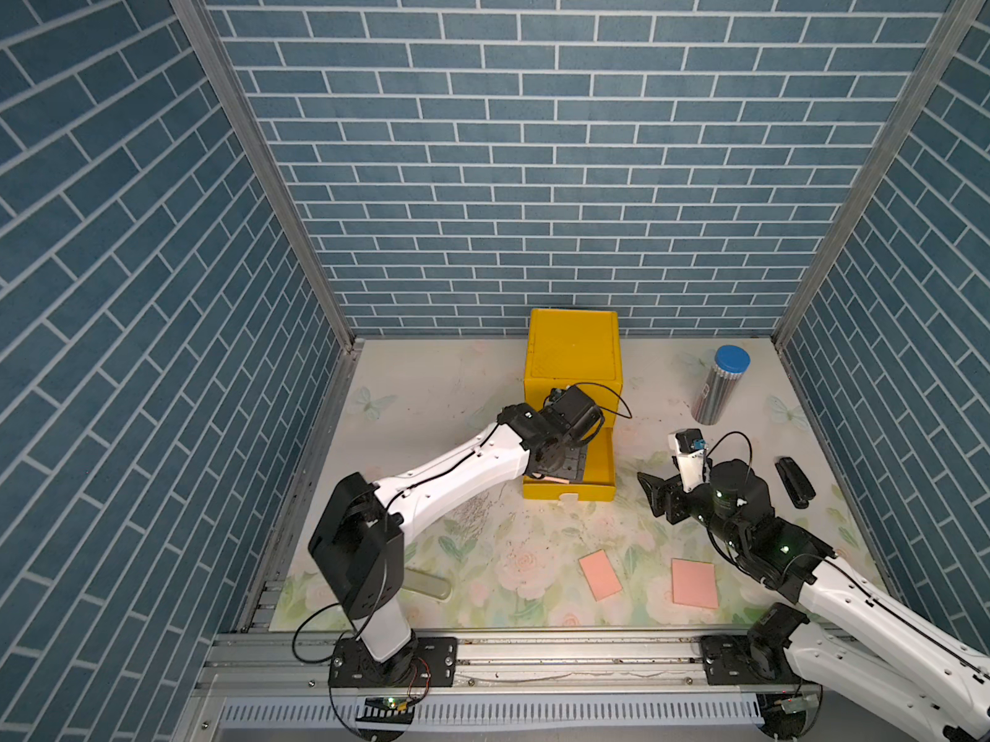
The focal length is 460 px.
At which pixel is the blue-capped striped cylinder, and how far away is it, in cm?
(715, 394), 98.2 cm
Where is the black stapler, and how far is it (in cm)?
(800, 490), 92.5 cm
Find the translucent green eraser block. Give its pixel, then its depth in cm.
(438, 587), 80.0 cm
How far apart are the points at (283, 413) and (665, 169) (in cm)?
94.7
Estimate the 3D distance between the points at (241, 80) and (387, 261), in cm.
41.0
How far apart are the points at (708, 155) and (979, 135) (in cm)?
40.6
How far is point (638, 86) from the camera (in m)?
0.802
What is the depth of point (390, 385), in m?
1.131
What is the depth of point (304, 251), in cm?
103.5
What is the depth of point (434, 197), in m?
0.964
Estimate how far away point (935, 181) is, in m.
0.789
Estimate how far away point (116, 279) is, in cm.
59.6
